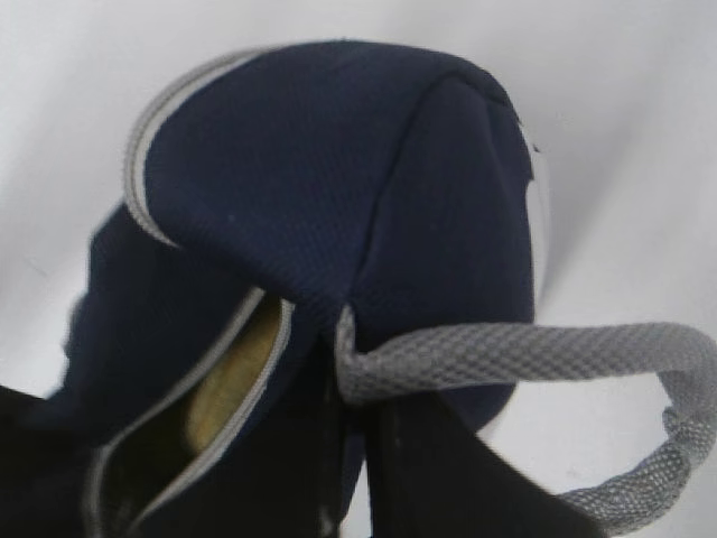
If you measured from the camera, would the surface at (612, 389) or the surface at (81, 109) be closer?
surface at (612, 389)
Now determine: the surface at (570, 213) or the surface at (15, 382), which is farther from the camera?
surface at (15, 382)
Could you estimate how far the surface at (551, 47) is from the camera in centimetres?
41.3
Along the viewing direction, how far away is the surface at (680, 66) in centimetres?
38.2
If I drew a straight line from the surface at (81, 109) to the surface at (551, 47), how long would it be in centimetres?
42.4
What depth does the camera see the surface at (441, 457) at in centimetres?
7.1
